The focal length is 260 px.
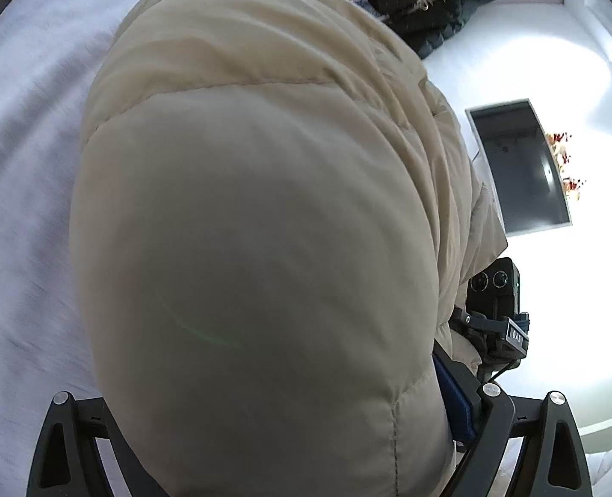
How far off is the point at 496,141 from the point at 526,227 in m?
0.484

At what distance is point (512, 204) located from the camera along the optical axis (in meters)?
1.040

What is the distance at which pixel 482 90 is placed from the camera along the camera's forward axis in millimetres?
1080

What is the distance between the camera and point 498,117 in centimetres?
103.8

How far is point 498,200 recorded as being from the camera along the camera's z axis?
1.091 metres

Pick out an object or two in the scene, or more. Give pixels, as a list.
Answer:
- beige puffer jacket (254, 266)

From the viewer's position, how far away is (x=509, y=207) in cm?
104.8

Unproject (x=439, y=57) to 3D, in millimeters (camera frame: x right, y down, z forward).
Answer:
(845, -1231, 1205)

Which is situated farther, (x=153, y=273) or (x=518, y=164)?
(x=518, y=164)

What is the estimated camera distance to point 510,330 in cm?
16.0

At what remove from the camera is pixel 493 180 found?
110.5 centimetres

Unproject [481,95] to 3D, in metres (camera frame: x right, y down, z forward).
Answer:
(1.007, -0.900, 1.085)

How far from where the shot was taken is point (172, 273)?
4.7cm

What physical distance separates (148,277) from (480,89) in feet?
5.733

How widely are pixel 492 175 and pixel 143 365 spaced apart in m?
1.525
